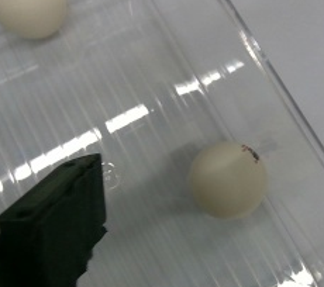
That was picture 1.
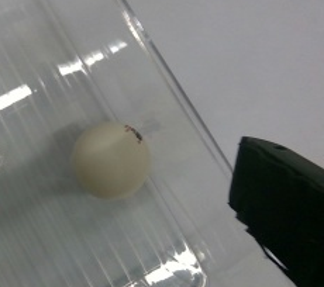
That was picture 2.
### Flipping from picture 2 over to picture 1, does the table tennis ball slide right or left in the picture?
Right

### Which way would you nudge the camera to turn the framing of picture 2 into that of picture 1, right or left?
Left

